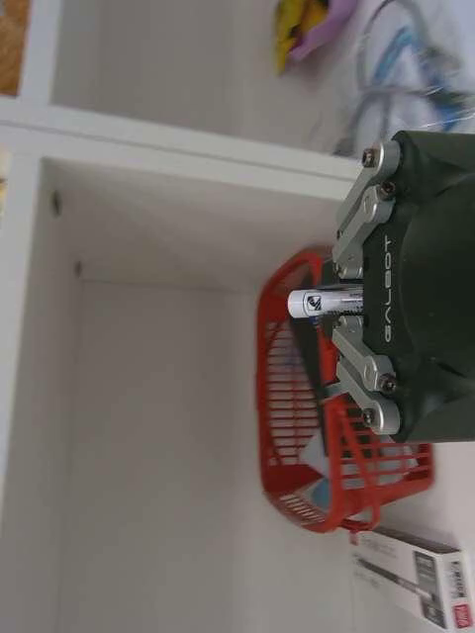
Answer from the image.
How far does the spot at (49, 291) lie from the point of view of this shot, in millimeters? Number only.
275
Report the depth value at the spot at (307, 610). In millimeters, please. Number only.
443
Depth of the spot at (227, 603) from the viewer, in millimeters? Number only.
423
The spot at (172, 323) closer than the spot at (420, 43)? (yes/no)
no
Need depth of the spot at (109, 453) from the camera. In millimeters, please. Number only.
424
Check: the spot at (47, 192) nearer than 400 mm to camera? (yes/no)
yes
